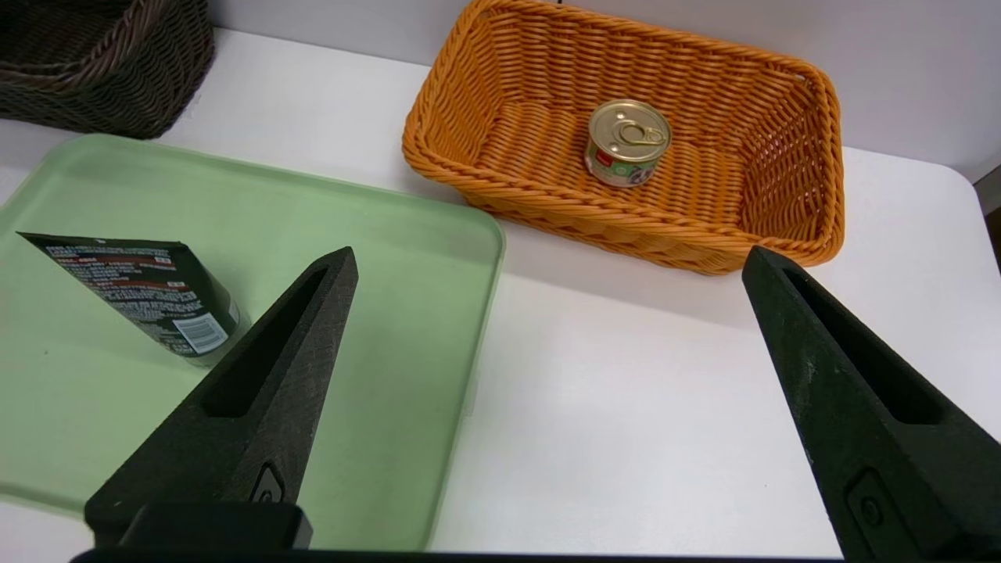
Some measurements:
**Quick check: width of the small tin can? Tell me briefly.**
The breadth of the small tin can is about 2.4in.

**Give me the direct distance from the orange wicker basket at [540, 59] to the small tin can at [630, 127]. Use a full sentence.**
A string stretched from the orange wicker basket at [540, 59] to the small tin can at [630, 127] would measure 4.1in.

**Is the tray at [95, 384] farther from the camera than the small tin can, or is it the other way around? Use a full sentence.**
In this photo, of the tray at [95, 384] and the small tin can, the more distant one is the small tin can.

